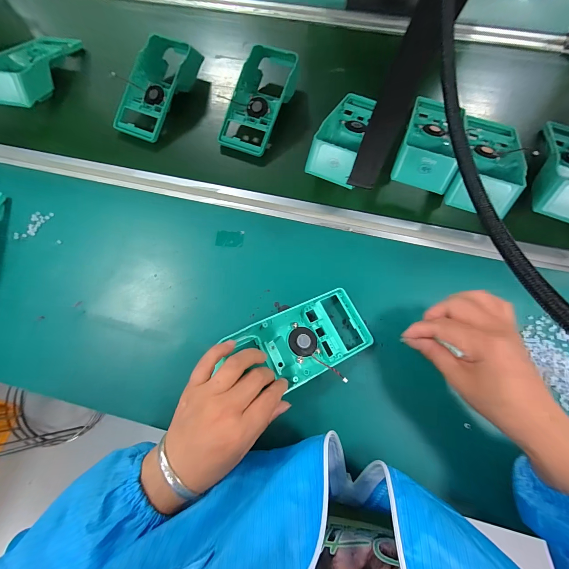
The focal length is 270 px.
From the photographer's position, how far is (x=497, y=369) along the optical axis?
0.709 ft

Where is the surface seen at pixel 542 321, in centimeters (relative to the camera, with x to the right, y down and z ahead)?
(32.0, 4.6, 33.5)

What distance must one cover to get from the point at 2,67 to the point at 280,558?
2.567 feet

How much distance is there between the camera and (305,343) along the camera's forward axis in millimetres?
316

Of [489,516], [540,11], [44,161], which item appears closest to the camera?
[489,516]

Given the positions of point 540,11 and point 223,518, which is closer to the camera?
point 223,518

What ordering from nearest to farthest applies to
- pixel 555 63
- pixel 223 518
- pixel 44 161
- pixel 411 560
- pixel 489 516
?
pixel 411 560
pixel 223 518
pixel 489 516
pixel 44 161
pixel 555 63

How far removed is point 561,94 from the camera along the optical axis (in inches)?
20.52

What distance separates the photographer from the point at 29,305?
0.37m

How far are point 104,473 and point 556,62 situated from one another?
92.4cm

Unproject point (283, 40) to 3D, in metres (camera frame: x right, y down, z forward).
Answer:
(-0.002, -0.590, 0.652)

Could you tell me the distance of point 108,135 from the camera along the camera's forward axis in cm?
61.3

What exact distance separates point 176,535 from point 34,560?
0.412 feet

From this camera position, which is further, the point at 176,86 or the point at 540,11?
the point at 540,11

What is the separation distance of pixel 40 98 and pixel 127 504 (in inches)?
25.09

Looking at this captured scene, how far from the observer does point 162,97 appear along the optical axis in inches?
18.06

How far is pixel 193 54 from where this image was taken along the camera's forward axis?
44.9cm

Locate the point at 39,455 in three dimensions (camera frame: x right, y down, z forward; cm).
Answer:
(-97.4, 68.2, 107.4)

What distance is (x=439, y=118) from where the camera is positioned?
422 mm

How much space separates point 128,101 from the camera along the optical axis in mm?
452

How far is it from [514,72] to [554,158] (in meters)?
0.31

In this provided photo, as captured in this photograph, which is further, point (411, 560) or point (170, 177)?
point (170, 177)

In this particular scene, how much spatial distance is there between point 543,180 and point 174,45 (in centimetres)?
62.6
